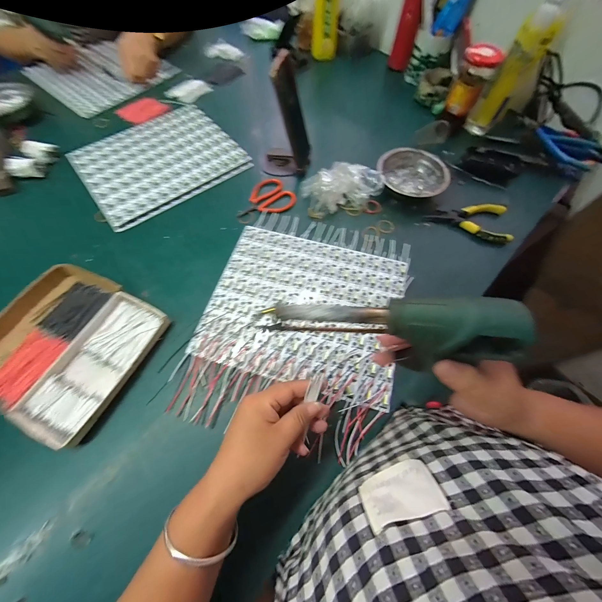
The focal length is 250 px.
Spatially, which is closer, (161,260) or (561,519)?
(561,519)

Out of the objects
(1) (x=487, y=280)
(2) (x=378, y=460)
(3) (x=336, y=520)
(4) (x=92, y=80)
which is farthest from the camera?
(4) (x=92, y=80)

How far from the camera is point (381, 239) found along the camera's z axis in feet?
1.452

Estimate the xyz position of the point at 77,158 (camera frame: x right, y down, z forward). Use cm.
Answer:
(-44.5, -28.3, 50.2)

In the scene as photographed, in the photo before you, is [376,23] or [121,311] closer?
[121,311]

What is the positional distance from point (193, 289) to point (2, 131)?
1.885ft

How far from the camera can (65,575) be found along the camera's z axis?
264 millimetres

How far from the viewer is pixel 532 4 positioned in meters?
0.482

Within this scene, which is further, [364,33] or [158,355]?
[364,33]

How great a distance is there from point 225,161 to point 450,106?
474 mm

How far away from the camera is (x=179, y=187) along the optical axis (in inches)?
18.92

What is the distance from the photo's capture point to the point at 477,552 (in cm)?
15.3

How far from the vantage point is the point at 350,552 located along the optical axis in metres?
0.177

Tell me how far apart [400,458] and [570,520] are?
10.5 centimetres

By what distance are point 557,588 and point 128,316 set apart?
1.547 ft

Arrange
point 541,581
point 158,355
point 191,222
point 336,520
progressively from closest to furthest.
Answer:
point 541,581 < point 336,520 < point 158,355 < point 191,222

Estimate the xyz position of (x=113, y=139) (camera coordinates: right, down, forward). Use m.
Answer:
(-0.393, -0.340, 0.530)

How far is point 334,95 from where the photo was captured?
72.7 centimetres

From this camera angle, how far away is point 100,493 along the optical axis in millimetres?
295

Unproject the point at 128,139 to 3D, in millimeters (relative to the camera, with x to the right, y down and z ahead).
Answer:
(-361, -339, 530)

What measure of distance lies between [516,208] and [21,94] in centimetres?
106.0

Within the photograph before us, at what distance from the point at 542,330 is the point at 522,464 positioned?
871 millimetres

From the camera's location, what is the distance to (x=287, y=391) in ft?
0.805
